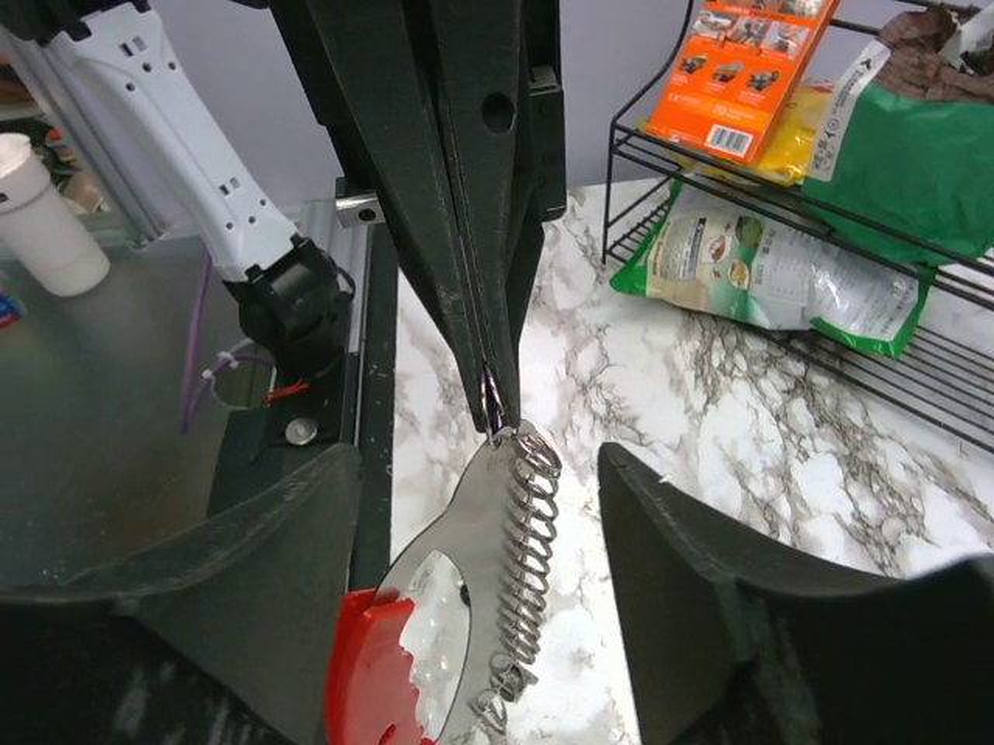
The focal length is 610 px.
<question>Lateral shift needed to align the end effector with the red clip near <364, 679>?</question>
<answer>left 2.4cm</answer>
